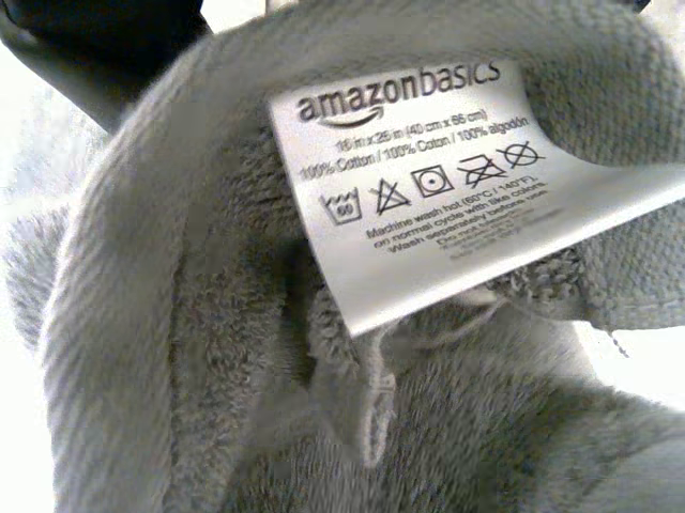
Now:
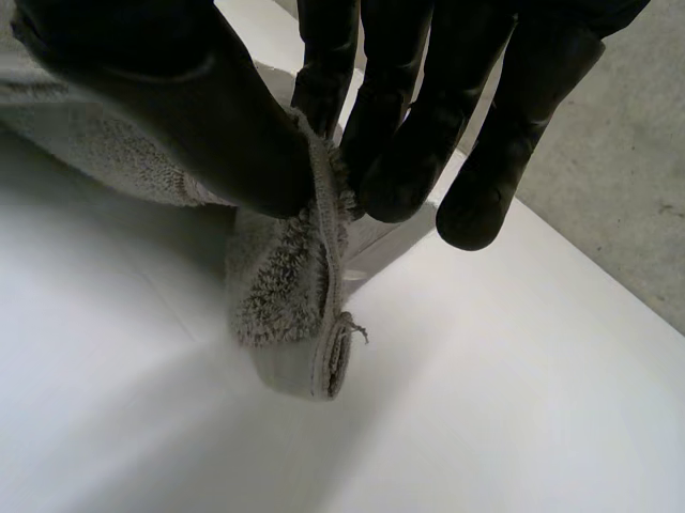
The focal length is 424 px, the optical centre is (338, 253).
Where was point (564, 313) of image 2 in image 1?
out of view
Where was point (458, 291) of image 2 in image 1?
out of view
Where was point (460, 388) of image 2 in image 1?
out of view
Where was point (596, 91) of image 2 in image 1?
out of view
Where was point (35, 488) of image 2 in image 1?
out of view
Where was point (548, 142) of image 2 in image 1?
out of view
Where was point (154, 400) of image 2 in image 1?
out of view
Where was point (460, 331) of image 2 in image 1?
out of view
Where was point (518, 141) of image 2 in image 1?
out of view
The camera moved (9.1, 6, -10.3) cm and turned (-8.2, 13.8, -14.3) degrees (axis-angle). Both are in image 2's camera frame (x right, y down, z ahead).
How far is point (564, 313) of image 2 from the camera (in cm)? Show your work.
Same point in image 1: out of view, so can't triangulate
Depth ≈ 42.8 cm
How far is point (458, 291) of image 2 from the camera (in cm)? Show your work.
Same point in image 1: out of view, so can't triangulate
Depth ≈ 35.8 cm
